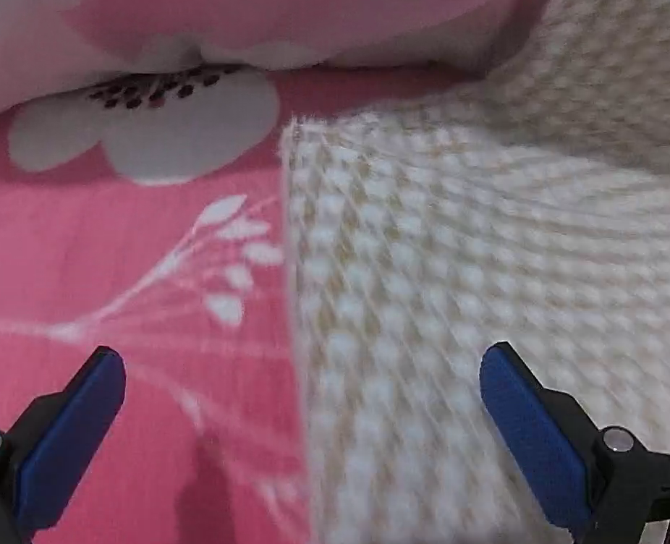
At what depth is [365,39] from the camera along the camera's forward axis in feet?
0.604

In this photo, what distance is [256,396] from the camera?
6.25 inches

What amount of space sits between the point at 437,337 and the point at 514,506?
2.51 inches

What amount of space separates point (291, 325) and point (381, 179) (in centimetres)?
6.8

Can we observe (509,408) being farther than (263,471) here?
No

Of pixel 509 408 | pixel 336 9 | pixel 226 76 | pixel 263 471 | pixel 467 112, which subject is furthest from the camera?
pixel 226 76

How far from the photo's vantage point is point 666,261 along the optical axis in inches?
6.31

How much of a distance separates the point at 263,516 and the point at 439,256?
0.113 m

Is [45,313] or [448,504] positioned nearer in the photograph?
[448,504]

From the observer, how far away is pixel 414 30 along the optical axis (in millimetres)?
175

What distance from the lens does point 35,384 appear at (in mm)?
161

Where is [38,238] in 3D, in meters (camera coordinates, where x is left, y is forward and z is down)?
(0.158, 0.202, -0.015)

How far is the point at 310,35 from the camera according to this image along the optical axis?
0.184 m

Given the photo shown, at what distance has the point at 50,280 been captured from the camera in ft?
0.618

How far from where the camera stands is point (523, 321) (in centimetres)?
15.3

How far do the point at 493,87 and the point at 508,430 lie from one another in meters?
0.162

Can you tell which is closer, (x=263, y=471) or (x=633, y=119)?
(x=263, y=471)

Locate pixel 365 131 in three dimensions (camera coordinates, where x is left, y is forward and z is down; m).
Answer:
(-0.014, 0.188, -0.061)

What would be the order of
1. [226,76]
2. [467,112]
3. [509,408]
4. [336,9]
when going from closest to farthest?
[509,408] < [336,9] < [467,112] < [226,76]

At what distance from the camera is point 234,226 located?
197 mm

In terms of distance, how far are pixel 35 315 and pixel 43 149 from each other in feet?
0.398

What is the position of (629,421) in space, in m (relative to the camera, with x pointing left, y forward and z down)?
(-0.107, 0.130, 0.056)

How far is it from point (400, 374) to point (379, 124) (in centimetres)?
11.0
